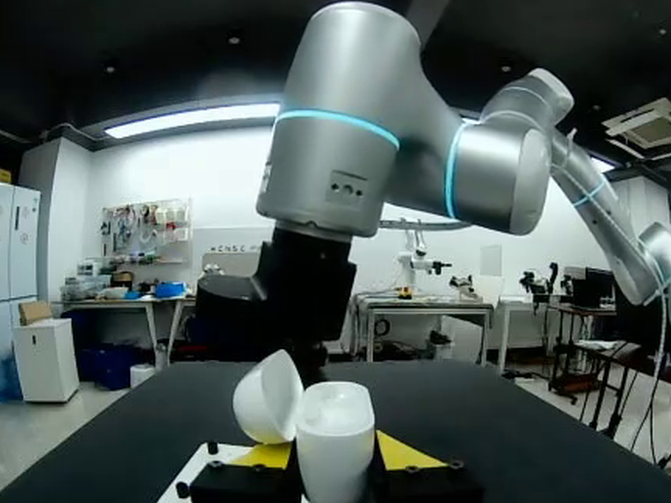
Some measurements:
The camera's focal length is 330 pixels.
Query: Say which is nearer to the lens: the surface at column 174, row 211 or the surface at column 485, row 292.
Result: The surface at column 485, row 292.
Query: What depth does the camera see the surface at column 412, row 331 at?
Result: 3.13 meters.
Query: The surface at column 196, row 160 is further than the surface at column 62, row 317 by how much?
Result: 0.81 meters.
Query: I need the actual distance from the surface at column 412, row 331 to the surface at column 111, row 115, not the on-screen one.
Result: 3.97 meters.
